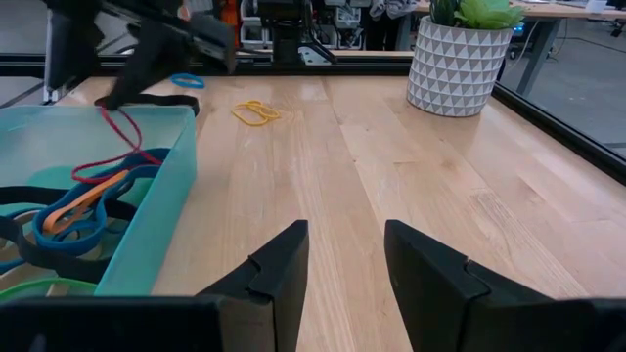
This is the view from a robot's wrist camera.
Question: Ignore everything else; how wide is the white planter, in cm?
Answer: 12.2 centimetres

